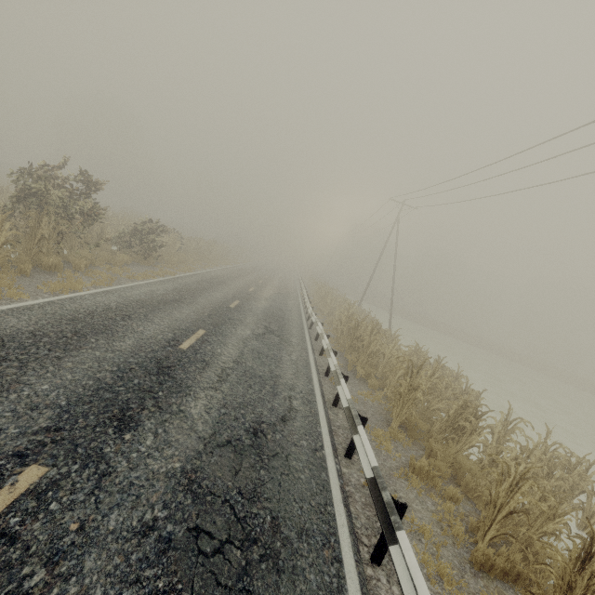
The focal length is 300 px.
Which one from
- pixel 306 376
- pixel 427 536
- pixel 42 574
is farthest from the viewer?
pixel 306 376

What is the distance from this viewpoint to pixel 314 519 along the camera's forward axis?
394 centimetres

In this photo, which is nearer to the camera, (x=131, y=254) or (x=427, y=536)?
(x=427, y=536)

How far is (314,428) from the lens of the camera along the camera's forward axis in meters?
6.14

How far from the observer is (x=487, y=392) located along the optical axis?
65.7 ft

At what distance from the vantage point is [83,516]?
2871 mm

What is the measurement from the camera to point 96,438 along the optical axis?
149 inches

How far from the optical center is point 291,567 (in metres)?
3.20

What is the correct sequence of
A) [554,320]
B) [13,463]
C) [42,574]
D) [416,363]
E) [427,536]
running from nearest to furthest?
[42,574] → [13,463] → [427,536] → [416,363] → [554,320]

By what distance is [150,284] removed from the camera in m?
12.3

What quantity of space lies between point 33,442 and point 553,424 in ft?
81.0

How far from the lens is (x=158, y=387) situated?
17.5 ft

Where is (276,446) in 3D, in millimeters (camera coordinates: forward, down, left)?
(5039, 2527, 354)

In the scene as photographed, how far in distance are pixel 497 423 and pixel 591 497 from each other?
230 centimetres

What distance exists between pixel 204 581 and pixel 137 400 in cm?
284

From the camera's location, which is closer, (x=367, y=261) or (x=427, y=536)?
(x=427, y=536)

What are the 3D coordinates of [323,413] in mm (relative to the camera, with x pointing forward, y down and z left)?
(6961, 2708, -620)

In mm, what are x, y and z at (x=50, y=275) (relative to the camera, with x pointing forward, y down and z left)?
(9602, -705, 7966)

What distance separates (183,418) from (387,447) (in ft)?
14.7

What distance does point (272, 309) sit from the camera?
52.7 feet
